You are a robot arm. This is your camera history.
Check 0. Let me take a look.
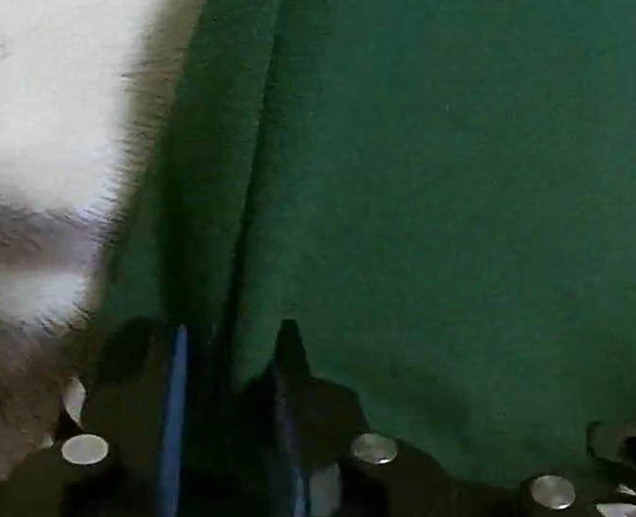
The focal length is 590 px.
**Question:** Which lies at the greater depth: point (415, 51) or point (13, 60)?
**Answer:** point (415, 51)

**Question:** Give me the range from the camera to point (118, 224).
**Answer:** 15.3 cm

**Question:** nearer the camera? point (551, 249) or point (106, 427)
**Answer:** point (106, 427)

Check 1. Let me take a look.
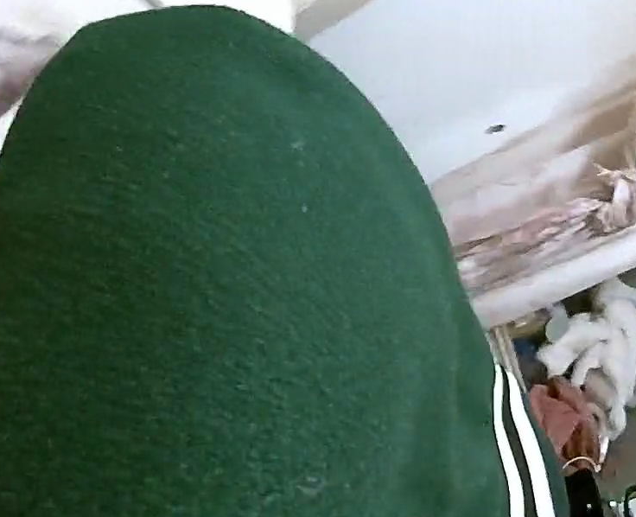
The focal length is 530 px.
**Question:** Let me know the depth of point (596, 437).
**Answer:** 139.3 cm

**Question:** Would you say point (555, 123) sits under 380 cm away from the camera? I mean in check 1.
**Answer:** yes

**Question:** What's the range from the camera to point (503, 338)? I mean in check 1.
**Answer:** 148.0 cm

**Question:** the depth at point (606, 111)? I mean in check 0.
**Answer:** 22.0 cm

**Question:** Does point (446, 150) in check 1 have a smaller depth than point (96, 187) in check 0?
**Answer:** no

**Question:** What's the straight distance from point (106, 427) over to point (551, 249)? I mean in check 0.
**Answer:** 17.5 cm

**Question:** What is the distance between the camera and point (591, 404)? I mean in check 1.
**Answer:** 146.1 cm

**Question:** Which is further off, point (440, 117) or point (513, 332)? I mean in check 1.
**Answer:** point (440, 117)

